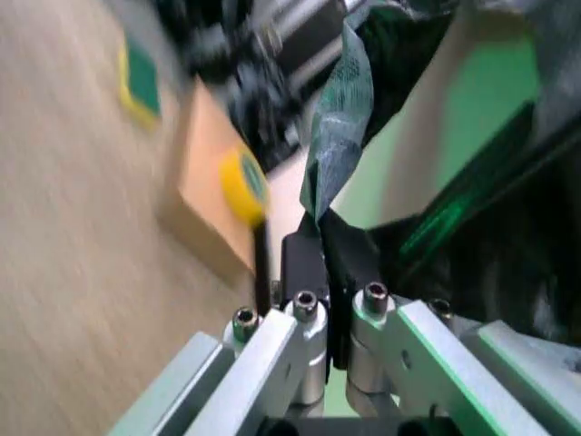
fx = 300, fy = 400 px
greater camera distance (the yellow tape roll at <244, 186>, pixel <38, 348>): yellow tape roll at <244, 186>
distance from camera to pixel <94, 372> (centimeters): 30.8
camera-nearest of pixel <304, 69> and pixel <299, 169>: pixel <299, 169>
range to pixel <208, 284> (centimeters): 52.5
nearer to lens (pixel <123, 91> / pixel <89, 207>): pixel <89, 207>
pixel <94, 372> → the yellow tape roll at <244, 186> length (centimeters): 33.3
